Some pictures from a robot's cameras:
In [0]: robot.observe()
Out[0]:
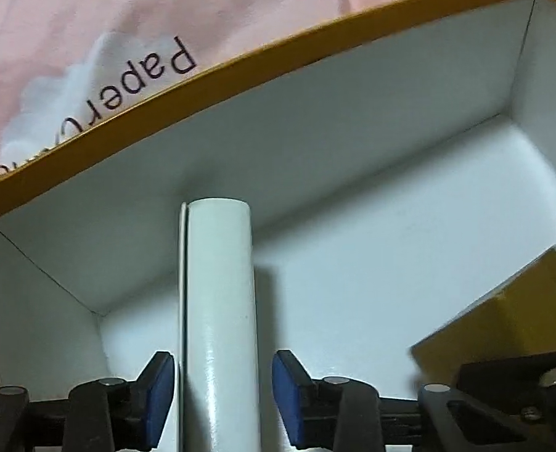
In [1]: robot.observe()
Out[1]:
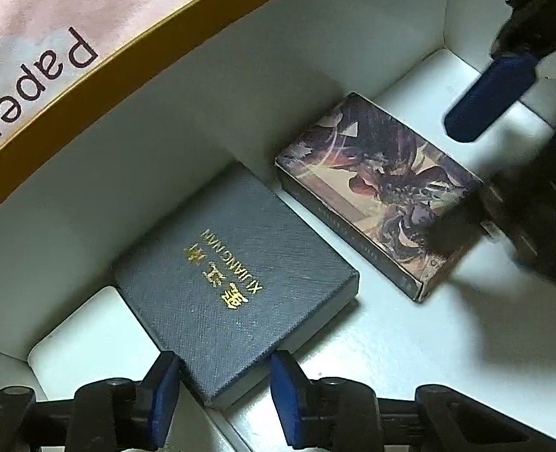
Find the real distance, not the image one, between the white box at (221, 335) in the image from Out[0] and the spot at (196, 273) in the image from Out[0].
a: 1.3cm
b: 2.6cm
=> b
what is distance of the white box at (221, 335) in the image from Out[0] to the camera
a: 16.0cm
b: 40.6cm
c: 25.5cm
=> a
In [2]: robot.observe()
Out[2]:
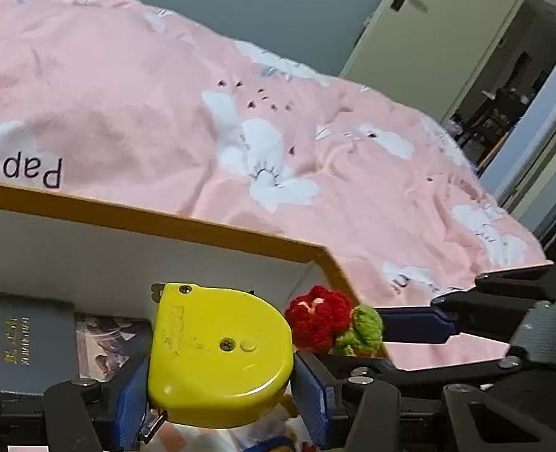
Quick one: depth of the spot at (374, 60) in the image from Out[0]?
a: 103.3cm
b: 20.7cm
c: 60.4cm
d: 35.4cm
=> b
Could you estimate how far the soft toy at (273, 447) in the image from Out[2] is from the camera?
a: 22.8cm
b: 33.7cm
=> a
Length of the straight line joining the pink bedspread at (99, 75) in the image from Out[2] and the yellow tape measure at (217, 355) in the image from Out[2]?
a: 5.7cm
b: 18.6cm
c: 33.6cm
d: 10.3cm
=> c
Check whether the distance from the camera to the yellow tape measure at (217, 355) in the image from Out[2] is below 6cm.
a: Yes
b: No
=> b
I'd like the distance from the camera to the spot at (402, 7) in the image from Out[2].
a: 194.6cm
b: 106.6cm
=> a
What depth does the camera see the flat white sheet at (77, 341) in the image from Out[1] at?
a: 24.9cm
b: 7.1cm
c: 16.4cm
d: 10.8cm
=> c
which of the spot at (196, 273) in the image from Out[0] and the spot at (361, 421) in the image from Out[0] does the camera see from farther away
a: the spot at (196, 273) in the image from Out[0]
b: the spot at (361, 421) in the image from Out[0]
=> a
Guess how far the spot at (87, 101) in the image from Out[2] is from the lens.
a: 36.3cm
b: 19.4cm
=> a
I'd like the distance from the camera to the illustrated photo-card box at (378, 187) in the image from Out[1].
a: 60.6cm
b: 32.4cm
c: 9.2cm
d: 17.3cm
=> d
